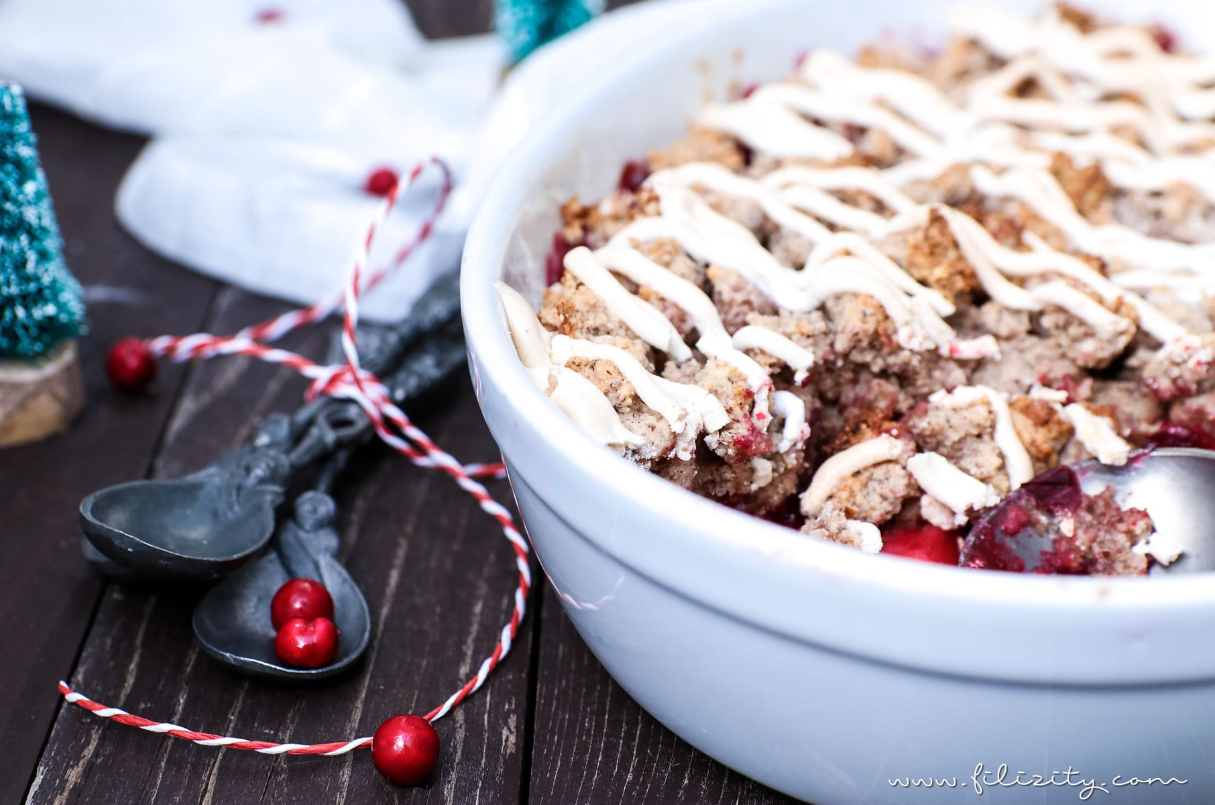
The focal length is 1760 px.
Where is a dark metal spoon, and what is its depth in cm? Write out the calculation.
Location: (245, 473)
Edges: (102, 571), (456, 316)
Apparent span = √((456 − 102)² + (571 − 316)²) = 436 px
Actual span ≈ 9.5 cm
Distance = focal length × actual span / apparent span = 1760 × 9.5 / 436 = 38.3 cm
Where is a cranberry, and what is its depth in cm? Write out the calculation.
Location: (921, 544)
Edges: (882, 539), (956, 549)
Apparent span = √((956 − 882)² + (549 − 539)²) = 75 px
Actual span ≈ 1.5 cm
Distance = focal length × actual span / apparent span = 1760 × 1.5 / 75 = 35.2 cm
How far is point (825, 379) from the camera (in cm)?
37.0
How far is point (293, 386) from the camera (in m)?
0.455
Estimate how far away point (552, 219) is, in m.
0.391
